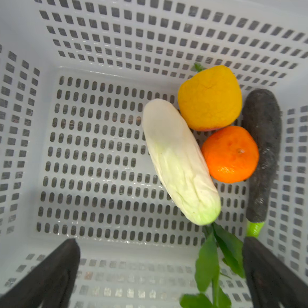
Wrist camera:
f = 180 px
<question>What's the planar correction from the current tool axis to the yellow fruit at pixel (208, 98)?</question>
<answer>right 50 millimeters / up 52 millimeters</answer>
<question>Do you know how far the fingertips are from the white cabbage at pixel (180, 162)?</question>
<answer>approximately 92 millimeters</answer>
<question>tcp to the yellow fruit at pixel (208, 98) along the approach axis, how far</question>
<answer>approximately 104 millimeters</answer>
